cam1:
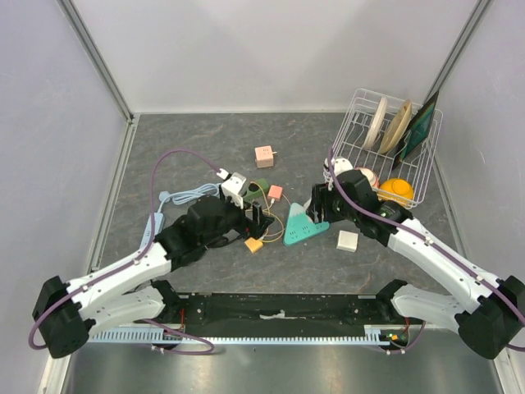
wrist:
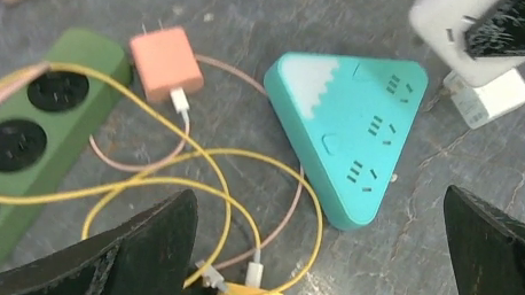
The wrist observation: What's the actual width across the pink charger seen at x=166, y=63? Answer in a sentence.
Side to side, the width of the pink charger seen at x=166, y=63 is about 1.6 inches.
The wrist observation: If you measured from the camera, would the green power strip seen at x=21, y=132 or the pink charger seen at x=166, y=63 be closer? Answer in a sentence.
Out of the green power strip seen at x=21, y=132 and the pink charger seen at x=166, y=63, closest to the camera is the green power strip.
